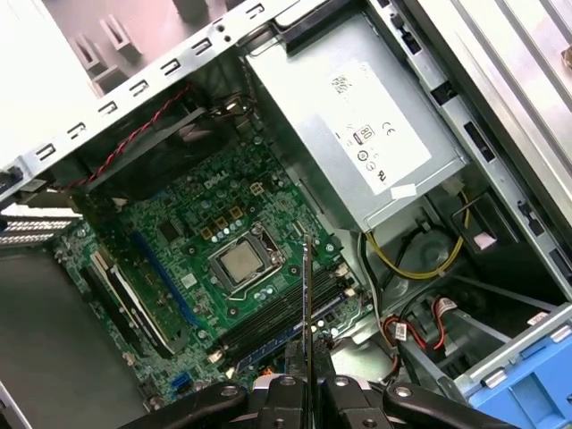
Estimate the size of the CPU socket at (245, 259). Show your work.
True size ≈ 6.6 cm
Endpoints: (218, 278), (273, 242)
Size in the image = sqrt((273 - 218)^2 + (278 - 242)^2) = 66 px
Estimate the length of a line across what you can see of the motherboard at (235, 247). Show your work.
True size ≈ 24.2 cm
Endpoints: (105, 326), (308, 204)
Size in the image = sqrt((308 - 105)^2 + (326 - 204)^2) = 237 px
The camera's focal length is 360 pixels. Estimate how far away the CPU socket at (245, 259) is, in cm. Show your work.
Depth = focal length * true size / size in the image = 360 * 6.6 / 66 = 36.0 cm
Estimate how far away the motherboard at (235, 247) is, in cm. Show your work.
Depth = focal length * true size / size in the image = 360 * 24.2 / 237 = 36.8 cm
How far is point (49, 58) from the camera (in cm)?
37.4
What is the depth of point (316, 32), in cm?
21.8
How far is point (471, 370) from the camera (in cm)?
21.3
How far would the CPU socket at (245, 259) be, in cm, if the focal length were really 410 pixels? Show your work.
Depth = focal length * true size / size in the image = 410 * 6.6 / 66 = 41.0 cm
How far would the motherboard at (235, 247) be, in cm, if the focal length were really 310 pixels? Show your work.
Depth = focal length * true size / size in the image = 310 * 24.2 / 237 = 31.7 cm
